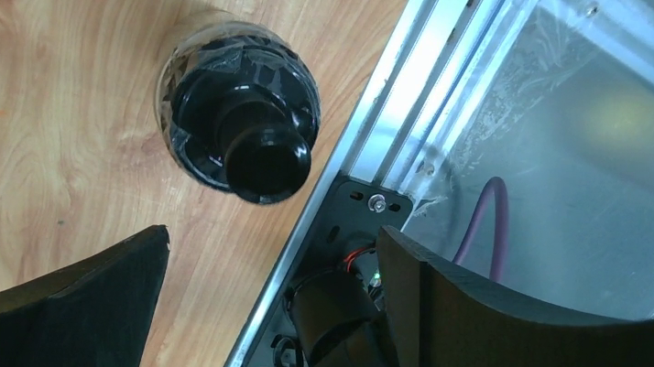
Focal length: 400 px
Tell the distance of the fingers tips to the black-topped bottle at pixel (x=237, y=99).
5.3 centimetres
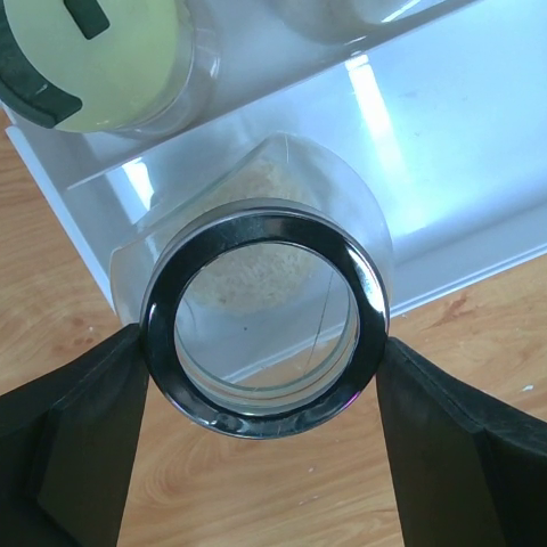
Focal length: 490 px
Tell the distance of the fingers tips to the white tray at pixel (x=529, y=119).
17.1 centimetres
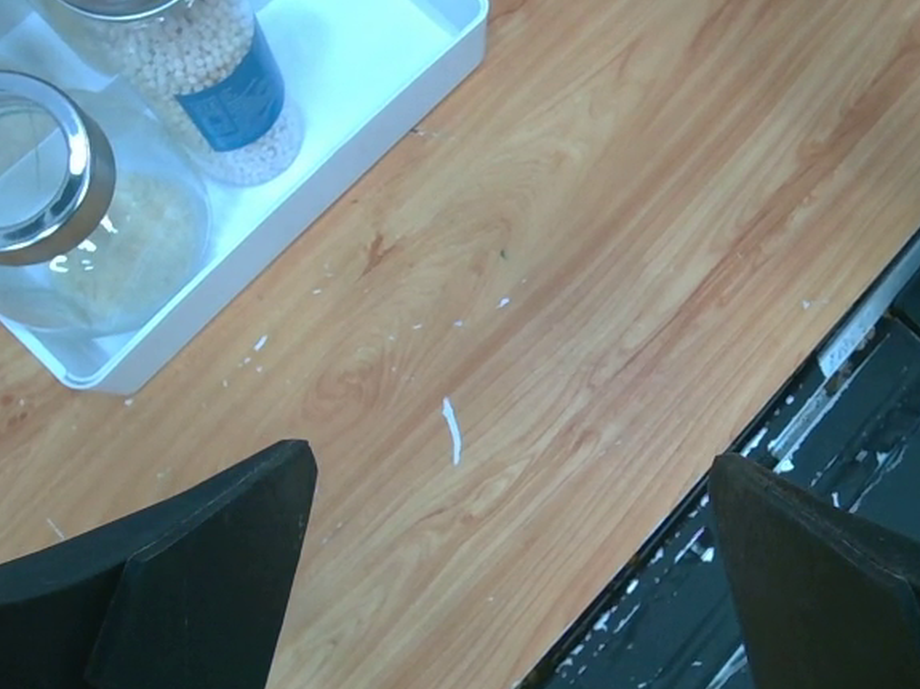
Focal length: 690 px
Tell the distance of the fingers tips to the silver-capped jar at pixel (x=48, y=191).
20.9 centimetres
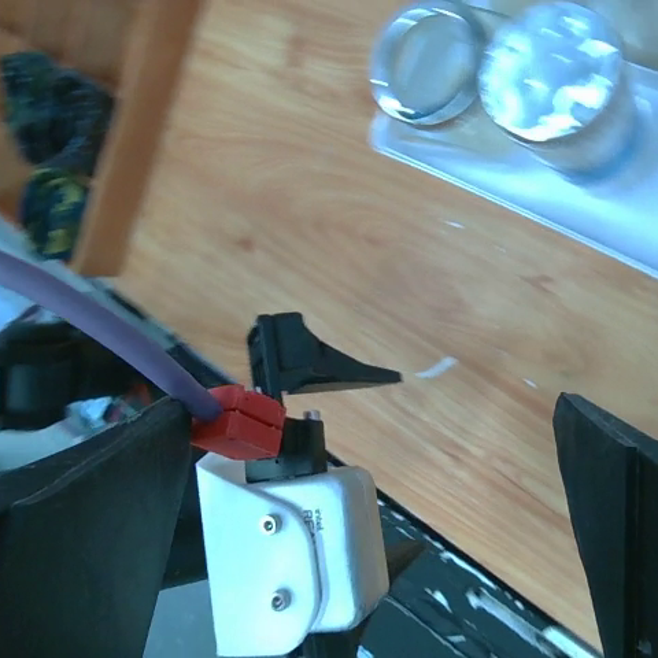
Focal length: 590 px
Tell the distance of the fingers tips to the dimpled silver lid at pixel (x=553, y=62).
16.3 centimetres
